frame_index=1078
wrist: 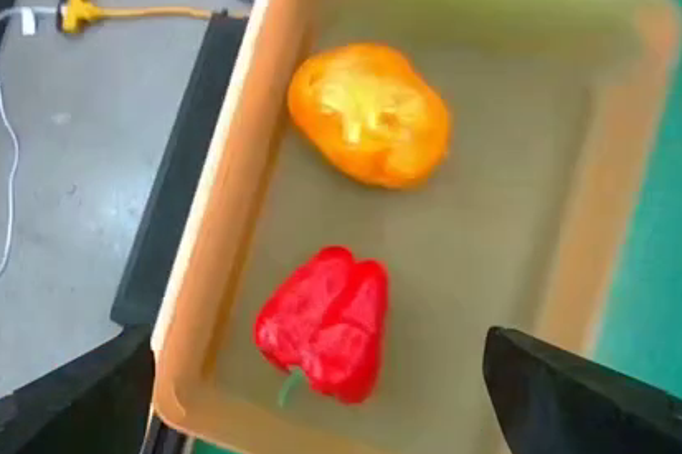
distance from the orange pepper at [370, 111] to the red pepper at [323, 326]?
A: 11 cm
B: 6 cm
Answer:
A
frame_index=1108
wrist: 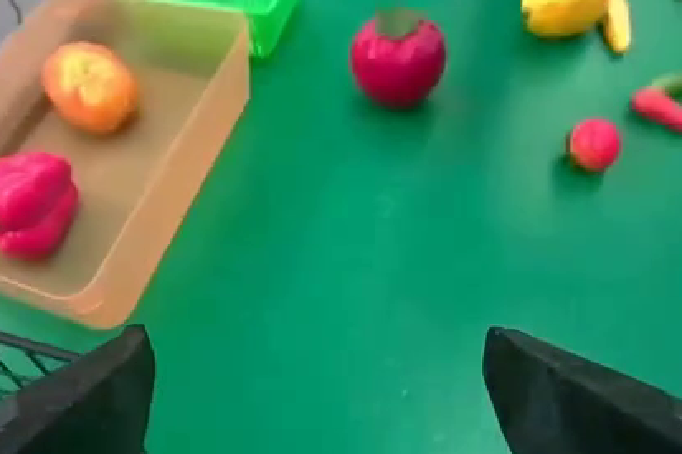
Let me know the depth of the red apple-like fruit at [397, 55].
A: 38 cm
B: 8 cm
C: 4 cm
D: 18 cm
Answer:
A
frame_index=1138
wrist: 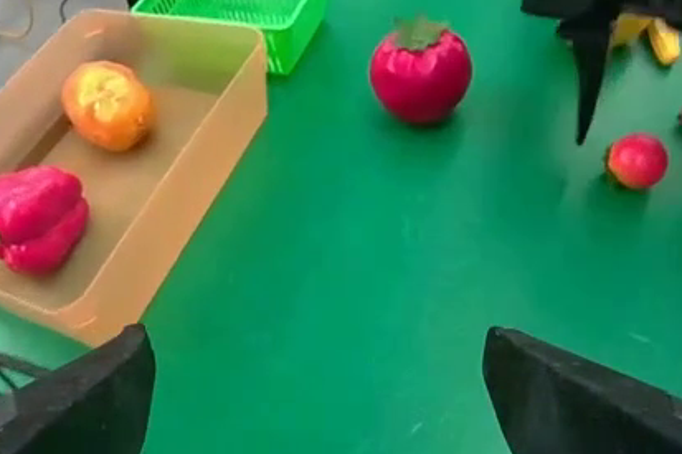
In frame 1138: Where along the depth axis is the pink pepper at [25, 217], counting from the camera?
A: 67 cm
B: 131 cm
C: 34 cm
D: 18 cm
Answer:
C
